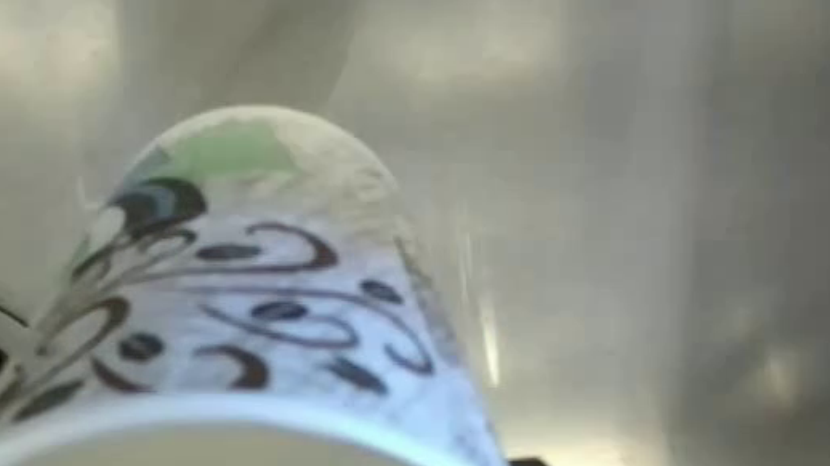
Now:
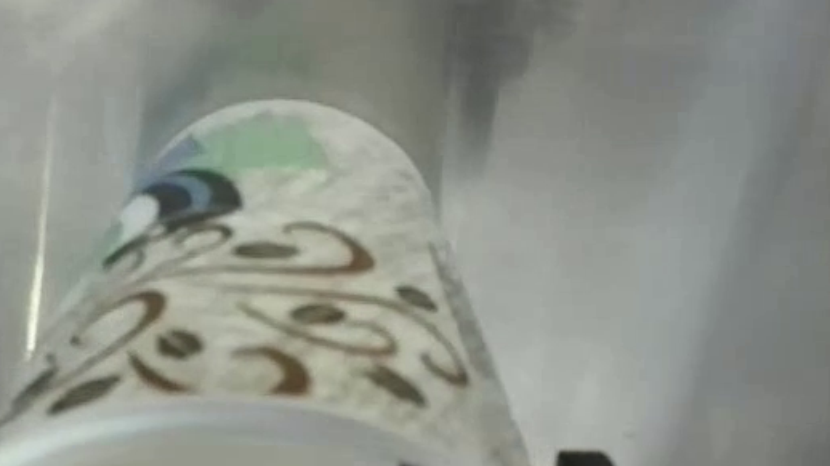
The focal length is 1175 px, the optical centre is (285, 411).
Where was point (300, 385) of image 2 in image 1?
moved
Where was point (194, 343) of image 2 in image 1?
moved
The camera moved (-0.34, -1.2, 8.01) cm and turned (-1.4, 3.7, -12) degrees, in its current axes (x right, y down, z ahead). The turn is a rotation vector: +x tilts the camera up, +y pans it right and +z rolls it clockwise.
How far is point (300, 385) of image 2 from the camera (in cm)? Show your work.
Same point in image 1: it moved, so can't triangulate
Estimated depth ~ 12.6 cm
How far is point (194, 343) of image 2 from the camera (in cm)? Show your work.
Same point in image 1: it moved, so can't triangulate
Estimated depth ~ 13.3 cm
